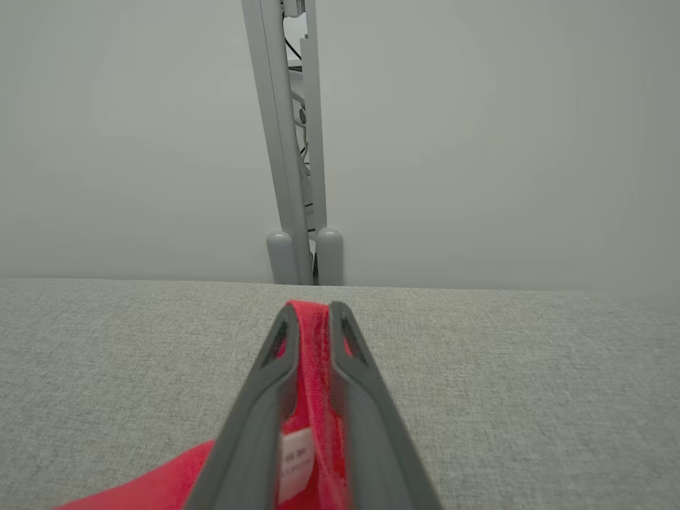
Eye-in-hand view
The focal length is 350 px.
Find which of the surface at (99,377) and the surface at (610,151) lies farther from the camera.
1. the surface at (610,151) 2. the surface at (99,377)
1

If I drew a straight line from the surface at (200,380) to the surface at (202,274), how long would it be?
1. 0.196 m 2. 0.417 m
2

Looking at this photo, what's the depth of the surface at (202,274)?
1. 2.764 m 2. 1.618 m 3. 0.554 m 4. 0.947 m
3

What distance is the surface at (643,167) from the camera at?
1. 0.284 m 2. 0.422 m
2

What's the distance from my viewpoint to the surface at (515,388)?
1. 0.037 m 2. 0.078 m 3. 0.163 m
3

